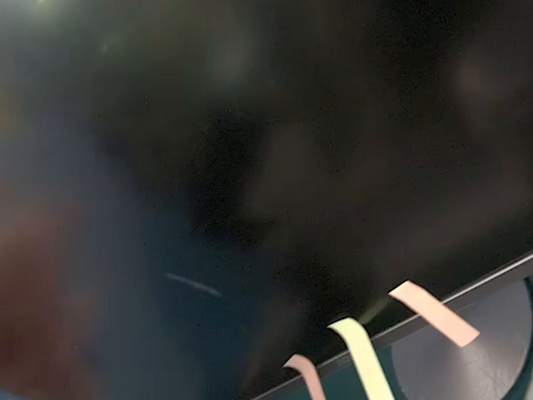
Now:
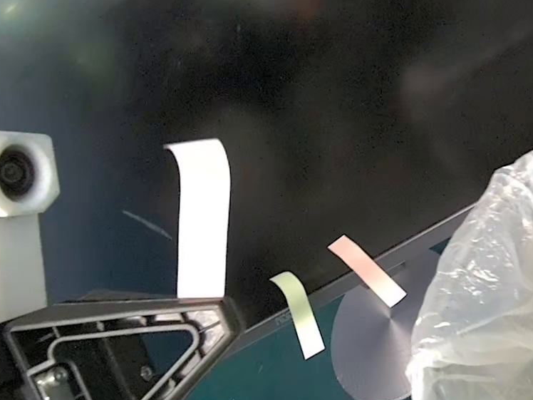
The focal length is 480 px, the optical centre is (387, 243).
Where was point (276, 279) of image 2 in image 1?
[335, 326]
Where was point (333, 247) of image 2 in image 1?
[396, 292]
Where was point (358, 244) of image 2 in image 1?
[424, 288]
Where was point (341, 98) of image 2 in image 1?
[397, 147]
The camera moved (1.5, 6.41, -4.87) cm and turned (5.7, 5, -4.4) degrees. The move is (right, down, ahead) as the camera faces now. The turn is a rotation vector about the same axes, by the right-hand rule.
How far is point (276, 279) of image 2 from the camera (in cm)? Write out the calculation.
Match in image 1: (335, 326)
Lens distortion: small, but non-square pixels can throw off triangulation
Estimated depth ≈ 41.2 cm
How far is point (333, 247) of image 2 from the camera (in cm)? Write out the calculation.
Match in image 1: (396, 292)
Lens distortion: small
With the camera's turn undone = (396, 292) rotated by (-5.7, -5, 4.4) degrees = (348, 340)
Disparity in y = 340 - 247 = 93 px
Pixels from centre = 340 - 243 = 97 px
Depth = (focal length × move down - pixels from centre × move ahead) / disparity = (480 × 6.41 - 97 × (-4.87)) / 93 = (3076.8 - (-472.39)) / 93 = 3549.19 / 93 = 38.2 cm
